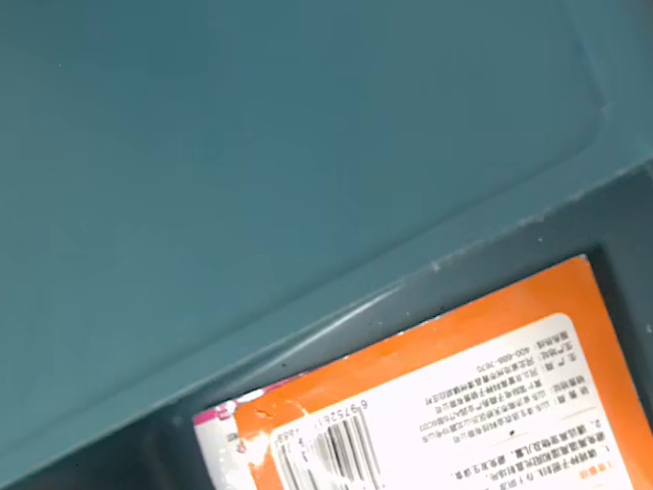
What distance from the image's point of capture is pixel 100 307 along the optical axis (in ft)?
0.48

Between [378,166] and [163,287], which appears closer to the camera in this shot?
[378,166]

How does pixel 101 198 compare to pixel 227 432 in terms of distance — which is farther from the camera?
pixel 227 432

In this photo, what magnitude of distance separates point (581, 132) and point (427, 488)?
10.2cm

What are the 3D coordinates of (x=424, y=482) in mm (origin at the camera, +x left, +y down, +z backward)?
(-25, 58, -163)

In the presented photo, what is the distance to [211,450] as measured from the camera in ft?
0.67

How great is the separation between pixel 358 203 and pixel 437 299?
2.42 inches

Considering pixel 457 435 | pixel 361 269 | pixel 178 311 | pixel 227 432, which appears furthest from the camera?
pixel 227 432

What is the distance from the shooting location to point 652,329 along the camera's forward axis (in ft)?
0.47

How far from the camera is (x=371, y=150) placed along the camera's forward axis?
0.384 feet

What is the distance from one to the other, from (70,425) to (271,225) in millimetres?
57

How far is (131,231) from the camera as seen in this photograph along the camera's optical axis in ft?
0.48

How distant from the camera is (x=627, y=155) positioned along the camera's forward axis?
0.09 meters

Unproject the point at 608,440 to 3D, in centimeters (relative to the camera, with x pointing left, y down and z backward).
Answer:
(-6.8, 4.4, -14.2)

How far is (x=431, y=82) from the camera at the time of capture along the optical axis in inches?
4.45

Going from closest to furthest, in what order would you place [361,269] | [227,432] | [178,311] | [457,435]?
[361,269] → [178,311] → [457,435] → [227,432]

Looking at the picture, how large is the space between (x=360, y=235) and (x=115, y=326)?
0.06 m

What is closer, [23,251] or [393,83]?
[393,83]

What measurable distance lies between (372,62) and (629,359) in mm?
89

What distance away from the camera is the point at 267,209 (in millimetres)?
128

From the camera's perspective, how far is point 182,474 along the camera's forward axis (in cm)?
21.2

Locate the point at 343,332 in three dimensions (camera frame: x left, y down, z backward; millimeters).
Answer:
(-5, 23, -182)

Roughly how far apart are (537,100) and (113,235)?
0.09 metres
